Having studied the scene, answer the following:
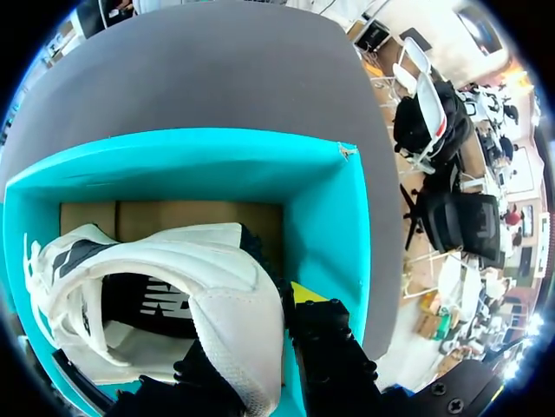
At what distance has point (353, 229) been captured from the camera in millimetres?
91

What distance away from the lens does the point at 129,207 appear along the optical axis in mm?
172

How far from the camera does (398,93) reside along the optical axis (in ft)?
4.710

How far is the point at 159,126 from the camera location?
19.2 centimetres

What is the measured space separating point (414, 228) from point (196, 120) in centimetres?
151.4

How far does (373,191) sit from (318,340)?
0.864 feet

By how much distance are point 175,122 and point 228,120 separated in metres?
0.074

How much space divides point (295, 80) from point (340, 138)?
0.423 feet

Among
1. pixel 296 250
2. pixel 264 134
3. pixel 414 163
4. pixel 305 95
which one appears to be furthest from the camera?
pixel 414 163

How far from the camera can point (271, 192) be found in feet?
0.548

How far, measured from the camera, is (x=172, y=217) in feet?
0.609

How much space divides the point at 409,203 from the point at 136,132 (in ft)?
5.103

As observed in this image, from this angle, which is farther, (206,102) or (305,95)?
(305,95)

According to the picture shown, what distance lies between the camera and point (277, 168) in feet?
0.357

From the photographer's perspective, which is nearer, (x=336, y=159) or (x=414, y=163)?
(x=336, y=159)

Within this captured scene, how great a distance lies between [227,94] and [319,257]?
247 mm

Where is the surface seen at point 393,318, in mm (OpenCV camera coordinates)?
(233, 209, 265)

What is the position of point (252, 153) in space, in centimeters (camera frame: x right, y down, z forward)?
(-1.2, -2.9, 8.7)

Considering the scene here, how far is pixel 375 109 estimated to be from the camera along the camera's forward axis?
0.979 feet

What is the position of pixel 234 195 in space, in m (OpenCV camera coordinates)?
(-0.041, -0.017, 0.178)

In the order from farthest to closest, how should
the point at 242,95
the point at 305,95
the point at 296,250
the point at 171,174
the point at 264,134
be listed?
the point at 305,95 > the point at 242,95 > the point at 296,250 > the point at 171,174 > the point at 264,134

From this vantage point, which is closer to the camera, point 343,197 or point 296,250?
point 343,197

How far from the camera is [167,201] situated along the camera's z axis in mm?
186
